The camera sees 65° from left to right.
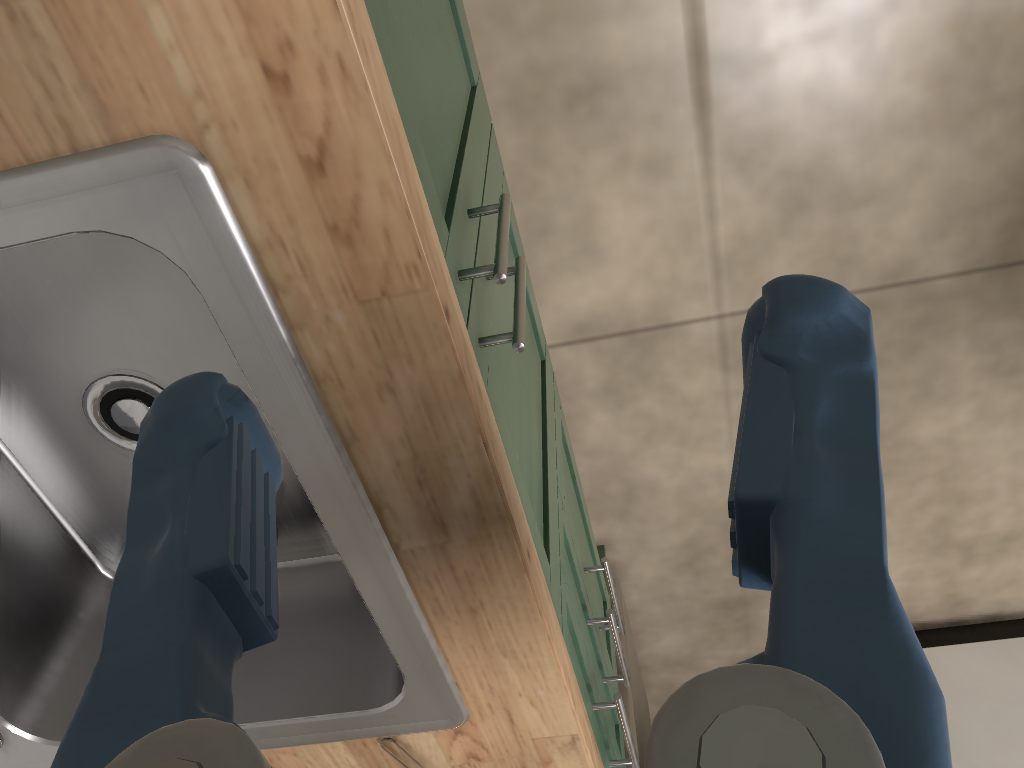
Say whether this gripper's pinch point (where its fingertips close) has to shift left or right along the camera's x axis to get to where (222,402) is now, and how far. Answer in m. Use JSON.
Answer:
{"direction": "left", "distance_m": 0.040}

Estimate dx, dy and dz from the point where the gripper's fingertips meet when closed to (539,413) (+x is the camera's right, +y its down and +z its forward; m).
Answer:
(0.043, 0.044, 1.045)

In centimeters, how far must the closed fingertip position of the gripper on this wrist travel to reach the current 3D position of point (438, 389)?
35.5

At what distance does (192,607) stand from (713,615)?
82.77 inches

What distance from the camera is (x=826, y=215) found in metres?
1.377

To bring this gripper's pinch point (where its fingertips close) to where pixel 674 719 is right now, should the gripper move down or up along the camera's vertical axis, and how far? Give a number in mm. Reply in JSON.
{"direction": "down", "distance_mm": 28}

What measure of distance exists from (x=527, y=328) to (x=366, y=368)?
2.438 feet

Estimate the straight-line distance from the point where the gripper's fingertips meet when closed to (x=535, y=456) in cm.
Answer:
93.2

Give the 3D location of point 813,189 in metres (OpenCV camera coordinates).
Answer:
(0.510, -0.329, 1.349)

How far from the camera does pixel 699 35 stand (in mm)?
1207

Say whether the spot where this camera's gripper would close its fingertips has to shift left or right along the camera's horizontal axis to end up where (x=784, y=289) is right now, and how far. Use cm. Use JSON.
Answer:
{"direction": "right", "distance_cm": 3.8}

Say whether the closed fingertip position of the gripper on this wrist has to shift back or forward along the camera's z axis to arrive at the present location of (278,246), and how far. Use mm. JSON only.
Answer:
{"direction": "forward", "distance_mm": 298}

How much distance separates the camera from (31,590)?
29.68 inches

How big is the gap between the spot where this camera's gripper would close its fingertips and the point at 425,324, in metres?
0.330

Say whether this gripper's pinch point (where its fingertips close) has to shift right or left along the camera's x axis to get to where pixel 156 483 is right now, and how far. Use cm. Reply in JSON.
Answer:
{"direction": "left", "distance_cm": 4.6}

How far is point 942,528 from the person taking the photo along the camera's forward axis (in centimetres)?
183.1

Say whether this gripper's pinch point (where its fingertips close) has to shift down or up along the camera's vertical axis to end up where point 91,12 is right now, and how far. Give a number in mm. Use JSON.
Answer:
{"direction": "up", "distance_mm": 165}

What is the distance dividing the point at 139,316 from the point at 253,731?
14.75 inches

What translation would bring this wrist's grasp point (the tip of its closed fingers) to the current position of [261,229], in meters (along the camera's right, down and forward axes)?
(-0.128, -0.080, 0.292)

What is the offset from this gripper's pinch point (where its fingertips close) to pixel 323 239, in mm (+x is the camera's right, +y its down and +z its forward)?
(-97, -75, 295)
